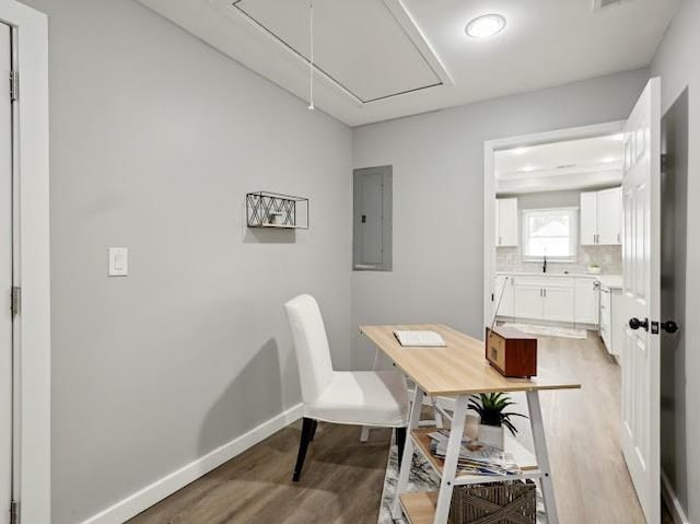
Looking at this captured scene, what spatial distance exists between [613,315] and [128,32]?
532 centimetres

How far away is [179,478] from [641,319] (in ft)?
7.94

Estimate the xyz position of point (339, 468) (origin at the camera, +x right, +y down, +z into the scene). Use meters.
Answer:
(-0.06, 1.18, 2.28)

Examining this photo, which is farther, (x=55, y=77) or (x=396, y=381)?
(x=396, y=381)

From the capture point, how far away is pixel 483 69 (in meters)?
2.48

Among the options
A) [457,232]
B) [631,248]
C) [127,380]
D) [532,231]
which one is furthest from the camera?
[532,231]

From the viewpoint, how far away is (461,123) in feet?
10.1

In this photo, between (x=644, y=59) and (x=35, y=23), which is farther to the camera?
(x=644, y=59)

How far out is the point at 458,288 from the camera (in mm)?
3115

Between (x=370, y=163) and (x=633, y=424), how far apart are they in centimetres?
260

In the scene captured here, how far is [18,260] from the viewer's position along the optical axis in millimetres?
1431

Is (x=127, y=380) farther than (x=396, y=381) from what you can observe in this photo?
No

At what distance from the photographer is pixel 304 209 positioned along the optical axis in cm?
300

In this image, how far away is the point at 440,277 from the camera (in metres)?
3.20

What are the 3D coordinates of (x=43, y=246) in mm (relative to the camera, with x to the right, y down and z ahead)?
(-1151, -57, 1493)

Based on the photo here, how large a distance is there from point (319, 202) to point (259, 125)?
815 mm

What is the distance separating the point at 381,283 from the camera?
347 cm

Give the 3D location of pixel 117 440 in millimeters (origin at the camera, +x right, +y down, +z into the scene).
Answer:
(-1043, 800, 1785)

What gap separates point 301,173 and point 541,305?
17.6 feet

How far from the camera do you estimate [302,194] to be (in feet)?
9.78

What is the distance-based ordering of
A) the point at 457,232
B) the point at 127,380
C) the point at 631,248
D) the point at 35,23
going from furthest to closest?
the point at 457,232 > the point at 631,248 > the point at 127,380 > the point at 35,23

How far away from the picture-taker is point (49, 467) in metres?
1.52

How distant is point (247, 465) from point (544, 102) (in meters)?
3.05
